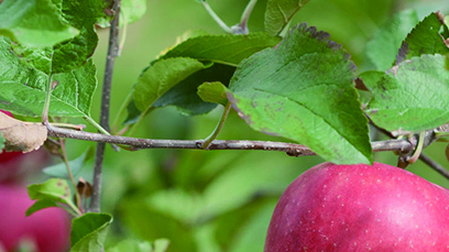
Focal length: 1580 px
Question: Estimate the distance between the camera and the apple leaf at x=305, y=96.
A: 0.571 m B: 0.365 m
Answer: A

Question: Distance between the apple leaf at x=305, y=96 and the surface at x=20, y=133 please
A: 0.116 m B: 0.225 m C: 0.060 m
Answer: A

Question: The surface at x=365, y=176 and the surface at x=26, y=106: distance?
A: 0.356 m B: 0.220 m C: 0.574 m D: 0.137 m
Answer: D

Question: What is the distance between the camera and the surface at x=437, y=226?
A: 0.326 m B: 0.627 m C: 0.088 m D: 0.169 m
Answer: B

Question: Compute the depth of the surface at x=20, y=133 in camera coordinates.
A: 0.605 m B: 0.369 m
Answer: A

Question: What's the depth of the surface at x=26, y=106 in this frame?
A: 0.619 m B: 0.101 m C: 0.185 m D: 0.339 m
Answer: A

